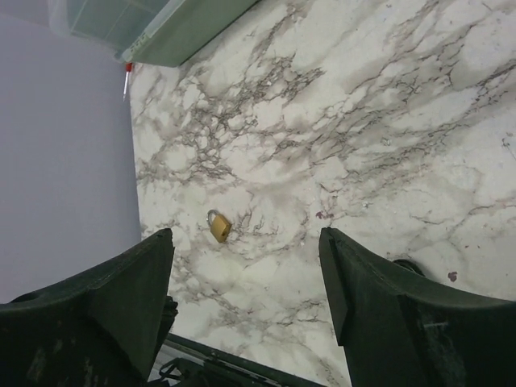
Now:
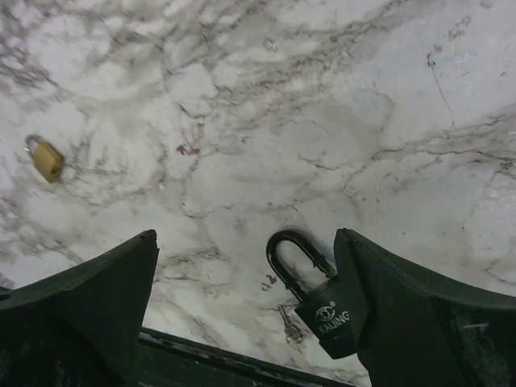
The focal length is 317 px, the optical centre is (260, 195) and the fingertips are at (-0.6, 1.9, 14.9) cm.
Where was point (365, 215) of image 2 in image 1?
[469, 259]
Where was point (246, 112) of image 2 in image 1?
[368, 186]
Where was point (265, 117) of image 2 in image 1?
[383, 188]
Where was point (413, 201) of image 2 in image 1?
[510, 246]
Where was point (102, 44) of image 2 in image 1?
[270, 149]
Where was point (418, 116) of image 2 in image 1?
[502, 180]
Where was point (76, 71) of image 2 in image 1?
[250, 166]
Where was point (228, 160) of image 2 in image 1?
[355, 220]
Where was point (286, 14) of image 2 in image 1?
[396, 122]
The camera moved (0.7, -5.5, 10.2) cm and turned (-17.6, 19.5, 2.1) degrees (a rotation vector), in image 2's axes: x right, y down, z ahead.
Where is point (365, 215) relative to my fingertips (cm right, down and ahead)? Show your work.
Same point in image 1: (469, 259)
Lens distortion: small
With the camera's turn undone = (469, 259) rotated by (17.6, -19.5, -2.1) degrees = (337, 153)
Parallax in y = 153 - 215 = -62 px
Pixels from centre = 153 - 195 = -42 px
Depth = (focal length × move down - pixels from centre × move ahead) / parallax = (317 × (-5.5) - (-42) × 10.2) / (-62) = (-1743.5 - (-428.4)) / (-62) = -1315.1 / (-62) = 21.2 cm
Right of the camera = (x - centre x) × depth / focal length = (365 - 260) × 21.2 / 317 = 7.0 cm
Down from the camera = (y - centre y) × depth / focal length = (215 - 195) × 21.2 / 317 = 1.3 cm
From the fingertips = (right, down, depth) - fingertips = (7.0, 1.3, 21.2) - (-0.6, 1.9, 14.9) = (7.6, -0.6, 6.3) cm
Is that point where the fingertips would close? no
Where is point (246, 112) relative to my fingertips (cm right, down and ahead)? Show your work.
Same point in image 1: (368, 186)
Lens distortion: small
With the camera's turn undone = (368, 186) rotated by (17.6, -19.5, -2.1) degrees = (256, 85)
Parallax in y = 85 - 112 = -27 px
Pixels from centre = 85 - 195 = -110 px
Depth = (focal length × move down - pixels from centre × move ahead) / parallax = (317 × (-5.5) - (-110) × 10.2) / (-27) = (-1743.5 - (-1122)) / (-27) = -621.5 / (-27) = 23.0 cm
Right of the camera = (x - centre x) × depth / focal length = (246 - 260) × 23.0 / 317 = -1.0 cm
Down from the camera = (y - centre y) × depth / focal length = (112 - 195) × 23.0 / 317 = -6.0 cm
From the fingertips = (right, down, depth) - fingertips = (-1.0, -6.0, 23.0) - (-0.6, 1.9, 14.9) = (-0.4, -7.9, 8.1) cm
Is that point where the fingertips would close? no
